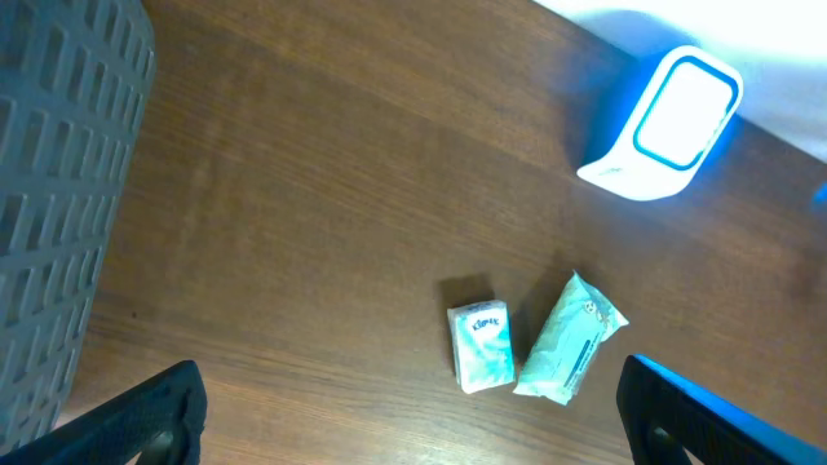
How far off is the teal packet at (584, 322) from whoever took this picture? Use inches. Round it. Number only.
16
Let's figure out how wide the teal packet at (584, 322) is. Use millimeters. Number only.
53
